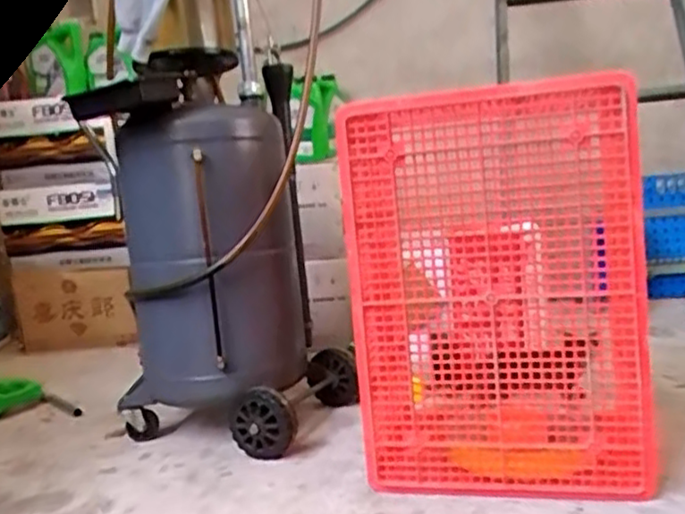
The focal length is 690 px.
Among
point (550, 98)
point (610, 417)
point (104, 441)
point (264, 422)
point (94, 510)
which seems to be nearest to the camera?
point (550, 98)

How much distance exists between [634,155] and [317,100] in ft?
4.003

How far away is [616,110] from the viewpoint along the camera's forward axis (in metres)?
0.925

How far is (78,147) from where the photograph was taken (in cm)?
208.3

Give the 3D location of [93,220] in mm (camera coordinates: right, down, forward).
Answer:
(-773, -112, 2135)

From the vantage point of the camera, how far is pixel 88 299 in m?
2.259

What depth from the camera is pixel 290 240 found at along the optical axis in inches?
59.32

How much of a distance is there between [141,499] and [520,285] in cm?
76.8

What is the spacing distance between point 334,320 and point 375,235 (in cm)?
99.3

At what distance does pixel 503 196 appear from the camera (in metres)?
1.043

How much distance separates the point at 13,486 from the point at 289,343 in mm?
611

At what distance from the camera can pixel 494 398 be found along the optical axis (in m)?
1.138

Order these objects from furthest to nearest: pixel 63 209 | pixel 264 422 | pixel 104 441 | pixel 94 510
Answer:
pixel 63 209 → pixel 104 441 → pixel 264 422 → pixel 94 510

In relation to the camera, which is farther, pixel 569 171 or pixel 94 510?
pixel 94 510

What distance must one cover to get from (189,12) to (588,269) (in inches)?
36.27

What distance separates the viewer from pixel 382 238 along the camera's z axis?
1.111 m

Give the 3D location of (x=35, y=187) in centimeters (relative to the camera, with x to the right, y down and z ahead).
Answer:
(-95.5, -21.5, 213.7)

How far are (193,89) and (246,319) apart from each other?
1.652ft

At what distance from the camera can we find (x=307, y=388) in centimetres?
167.6

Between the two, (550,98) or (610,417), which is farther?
(610,417)

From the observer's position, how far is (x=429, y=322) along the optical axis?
1136mm

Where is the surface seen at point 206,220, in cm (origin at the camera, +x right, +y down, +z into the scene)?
(-27.1, -7.2, 136.3)

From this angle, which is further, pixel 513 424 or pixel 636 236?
pixel 513 424
